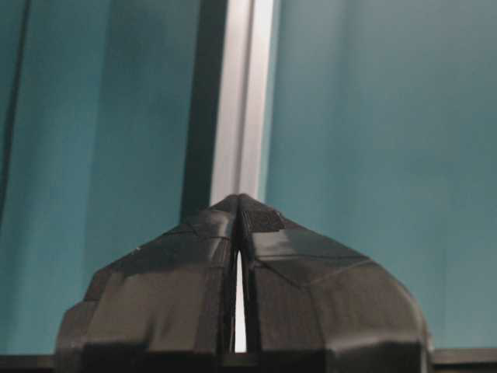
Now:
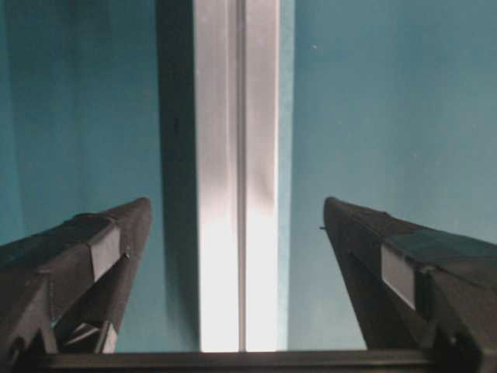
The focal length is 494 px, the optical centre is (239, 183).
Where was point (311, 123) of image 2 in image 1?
[280, 186]
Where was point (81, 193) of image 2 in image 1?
[130, 218]
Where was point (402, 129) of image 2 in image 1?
[335, 195]
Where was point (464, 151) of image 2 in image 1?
[372, 211]
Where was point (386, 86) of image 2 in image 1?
[325, 169]
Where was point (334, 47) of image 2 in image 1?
[296, 143]
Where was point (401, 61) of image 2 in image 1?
[335, 155]
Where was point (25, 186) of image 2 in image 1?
[93, 210]
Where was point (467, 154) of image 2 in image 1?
[373, 213]
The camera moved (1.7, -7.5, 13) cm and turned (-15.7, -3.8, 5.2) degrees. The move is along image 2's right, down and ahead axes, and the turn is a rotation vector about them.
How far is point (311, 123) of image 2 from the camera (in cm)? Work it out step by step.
In image 1: (280, 186)
Lens distortion: small
Without the rotation = (280, 186) rotated by (15.7, 3.8, -5.2) degrees = (309, 41)
Shift in y = 41 − 123 = -82 px
Pixels from centre = 41 − 183 = -142 px
Depth = (focal length × move down − pixels from centre × move ahead) / shift = (494 × (-7.5) − (-142) × 13) / (-82) = (-3705 − (-1846)) / (-82) = -1859 / (-82) = 22.7 cm
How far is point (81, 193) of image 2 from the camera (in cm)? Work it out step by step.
In image 1: (130, 218)
Lens distortion: small
Without the rotation = (130, 218) rotated by (15.7, 3.8, -5.2) degrees = (160, 90)
Shift in y = 90 − 193 = -103 px
Pixels from centre = 90 − 183 = -93 px
Depth = (focal length × move down − pixels from centre × move ahead) / shift = (494 × (-7.5) − (-93) × 13) / (-103) = (-3705 − (-1209)) / (-103) = -2496 / (-103) = 24.2 cm
